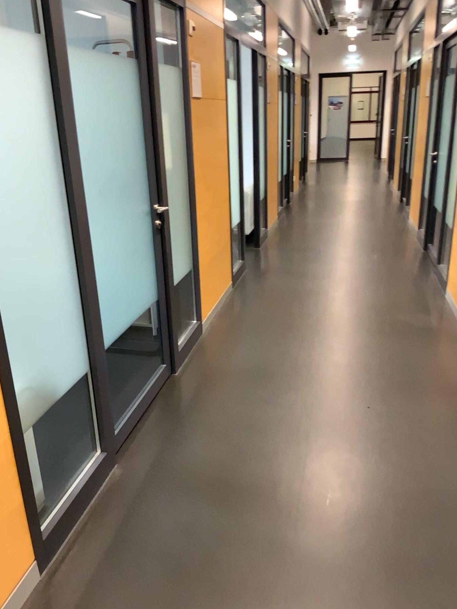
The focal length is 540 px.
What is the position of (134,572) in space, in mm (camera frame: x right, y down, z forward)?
(-323, 918, 1850)

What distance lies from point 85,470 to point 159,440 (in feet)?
1.50

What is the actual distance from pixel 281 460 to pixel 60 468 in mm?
958

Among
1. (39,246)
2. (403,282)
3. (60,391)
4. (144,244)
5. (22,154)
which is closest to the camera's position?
(22,154)

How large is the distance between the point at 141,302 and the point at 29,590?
1.42 meters

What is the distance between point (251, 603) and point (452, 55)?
431 centimetres

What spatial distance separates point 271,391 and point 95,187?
4.85 feet

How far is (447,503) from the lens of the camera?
6.99 feet

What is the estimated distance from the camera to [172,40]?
10.6 ft

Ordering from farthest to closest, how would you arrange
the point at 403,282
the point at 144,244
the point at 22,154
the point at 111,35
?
1. the point at 403,282
2. the point at 111,35
3. the point at 144,244
4. the point at 22,154

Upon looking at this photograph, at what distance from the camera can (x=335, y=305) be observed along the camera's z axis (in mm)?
4322

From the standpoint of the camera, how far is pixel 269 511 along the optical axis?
2.12 m

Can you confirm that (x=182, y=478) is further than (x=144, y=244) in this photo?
No

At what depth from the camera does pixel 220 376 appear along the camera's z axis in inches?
127

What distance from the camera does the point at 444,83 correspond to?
4.59m

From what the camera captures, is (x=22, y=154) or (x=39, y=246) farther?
(x=39, y=246)

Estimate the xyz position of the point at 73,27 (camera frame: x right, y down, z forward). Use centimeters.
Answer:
(-104, -186, 364)

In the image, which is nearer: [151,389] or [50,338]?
[50,338]

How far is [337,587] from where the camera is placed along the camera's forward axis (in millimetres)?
1766

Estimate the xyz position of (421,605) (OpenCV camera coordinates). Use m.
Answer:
(0.61, 0.95, 1.69)

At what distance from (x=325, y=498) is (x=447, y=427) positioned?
2.71 ft

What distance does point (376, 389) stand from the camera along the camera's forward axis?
9.90 ft

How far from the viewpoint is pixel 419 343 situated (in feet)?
11.8
